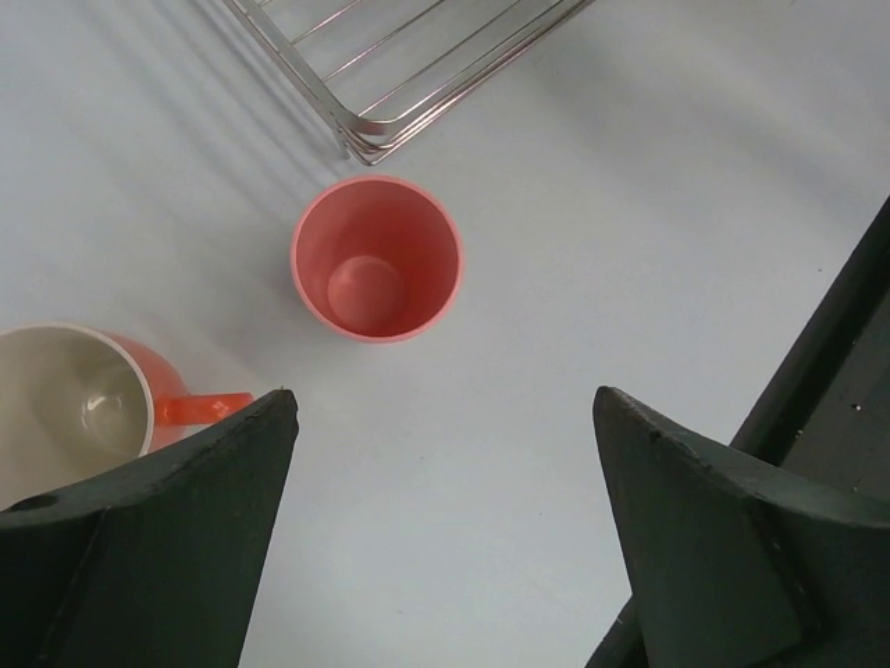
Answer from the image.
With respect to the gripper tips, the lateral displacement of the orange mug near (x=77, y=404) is 207 mm to the left.
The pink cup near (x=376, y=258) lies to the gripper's left.
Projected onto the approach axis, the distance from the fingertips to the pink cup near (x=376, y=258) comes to 180 mm.
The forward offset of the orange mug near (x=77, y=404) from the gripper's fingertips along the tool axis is 83 mm.
